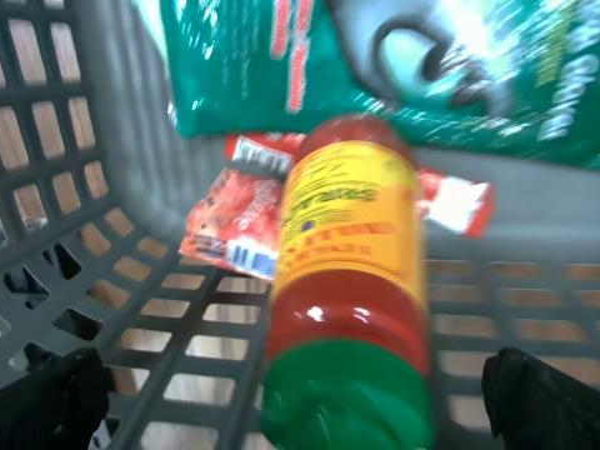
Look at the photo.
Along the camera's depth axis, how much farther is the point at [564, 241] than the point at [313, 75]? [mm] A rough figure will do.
About 35 millimeters
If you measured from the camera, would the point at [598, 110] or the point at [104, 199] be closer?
The point at [598, 110]
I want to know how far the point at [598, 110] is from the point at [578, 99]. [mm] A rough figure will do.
About 12 millimeters
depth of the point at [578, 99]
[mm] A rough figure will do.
About 185 millimeters
